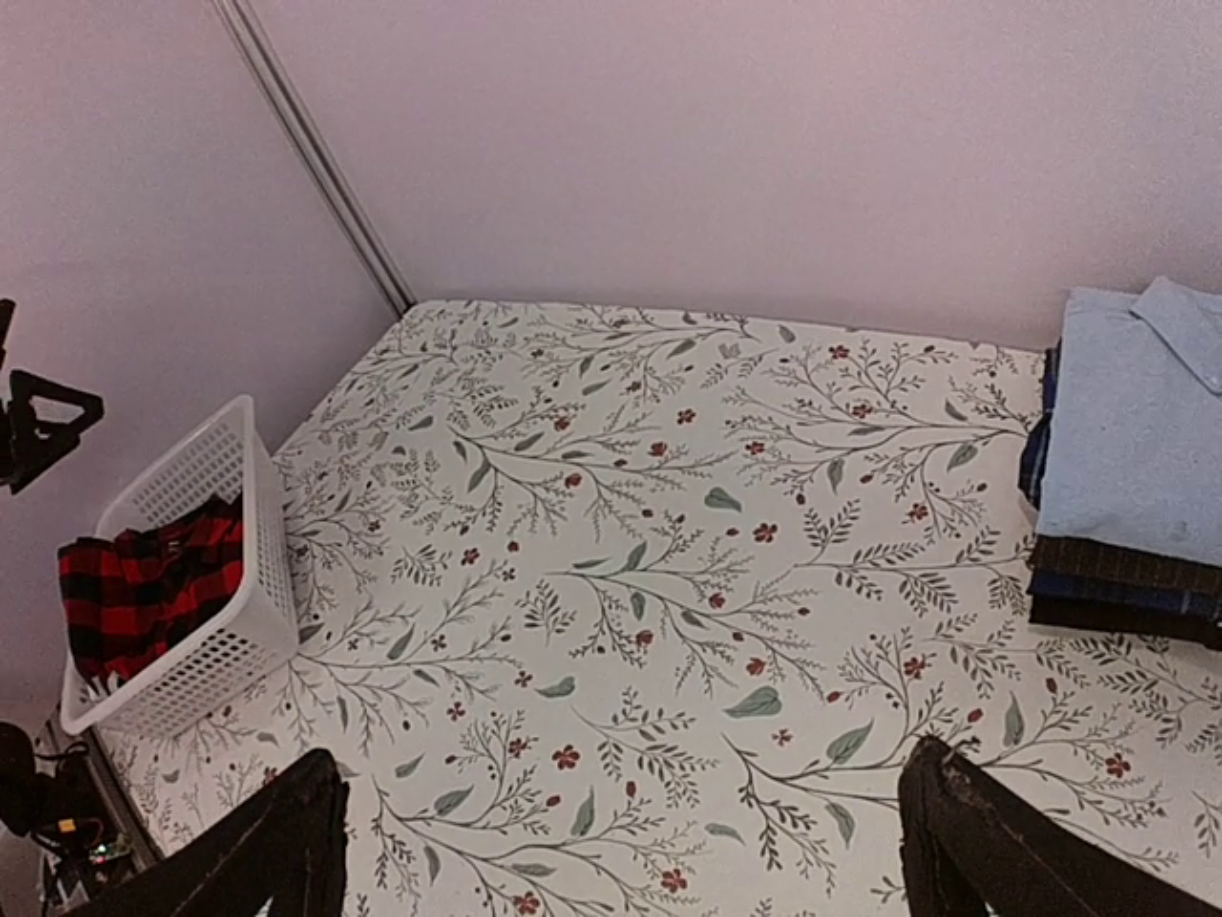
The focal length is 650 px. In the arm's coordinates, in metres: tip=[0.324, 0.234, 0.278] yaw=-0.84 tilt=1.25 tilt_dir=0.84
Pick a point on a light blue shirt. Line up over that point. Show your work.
Light blue shirt: pixel (1135, 449)
Going straight down, the gripper lands at: (788, 908)
Offset right in the image ≈ 0.228 m
Offset up in the image ≈ 0.154 m
Image right, in the arm's axes = (cos(yaw), sin(yaw)) = (cos(-0.84), sin(-0.84)) = (0.667, -0.745)
Image up, in the arm's axes = (-sin(yaw), cos(yaw)) = (0.745, 0.667)
Move = offset right × image right + offset up × image up = 0.228 × (0.667, -0.745) + 0.154 × (0.745, 0.667) = (0.267, -0.067) m
New position = tip + move = (0.324, 0.234) + (0.267, -0.067) = (0.591, 0.167) m
Length of the move = √(0.267² + (-0.067)²) = 0.275 m
Already lined up (within 0.02 m)? 0.275 ≥ 0.02, so no
